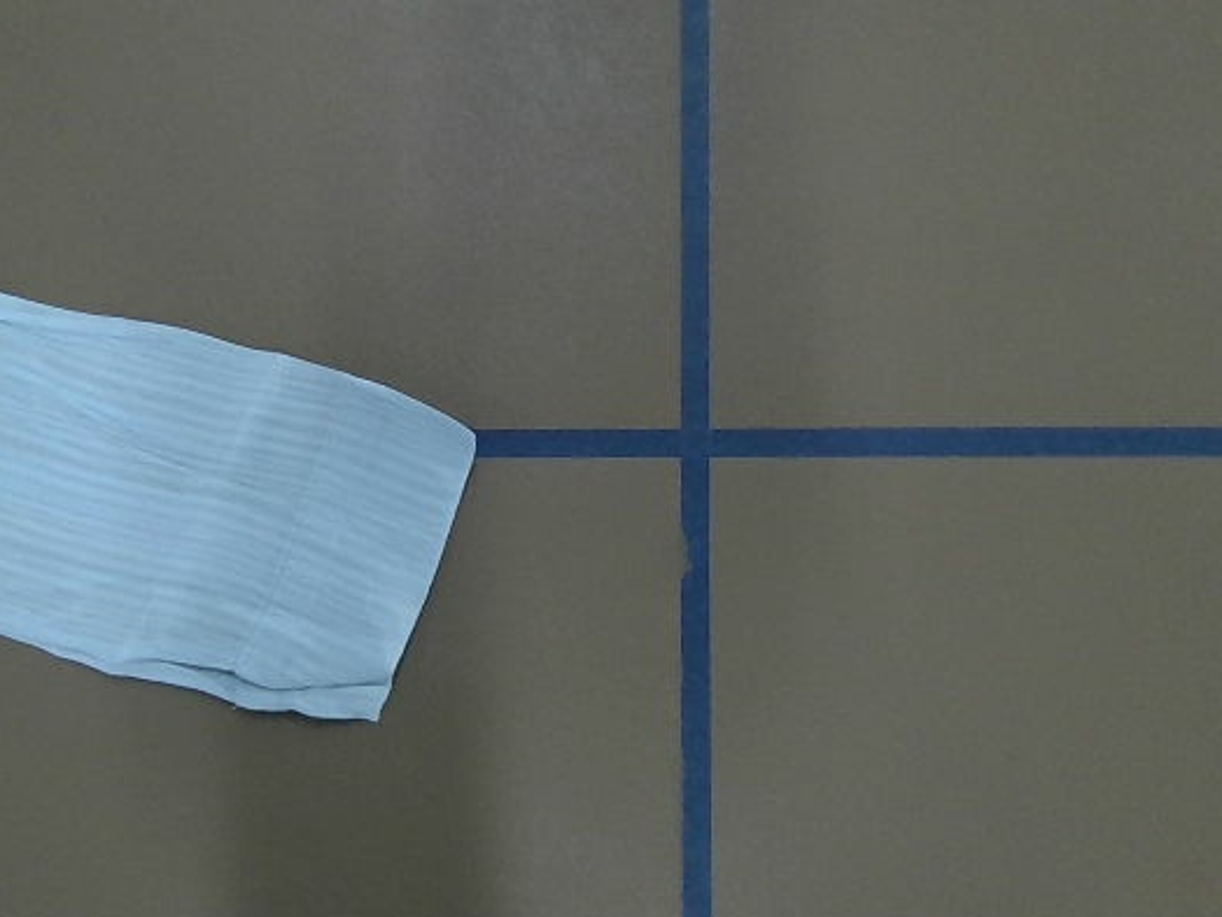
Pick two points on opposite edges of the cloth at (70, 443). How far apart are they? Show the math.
Physical span ≈ 11.8 cm
Edge pixels: (7, 636), (112, 317)
Apparent span = √((112 − 7)² + (636 − 317)²) = 336 px
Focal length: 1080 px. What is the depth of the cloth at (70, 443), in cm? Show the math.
Distance = focal length × physical span / apparent span = 1080 × 11.8 / 336 = 37.9 cm
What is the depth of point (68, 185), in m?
0.389
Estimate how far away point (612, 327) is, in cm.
37.4
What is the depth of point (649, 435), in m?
0.371
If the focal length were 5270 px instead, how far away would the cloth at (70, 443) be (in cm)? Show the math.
Distance = focal length × physical span / apparent span = 5270 × 11.8 / 336 = 185.1 cm
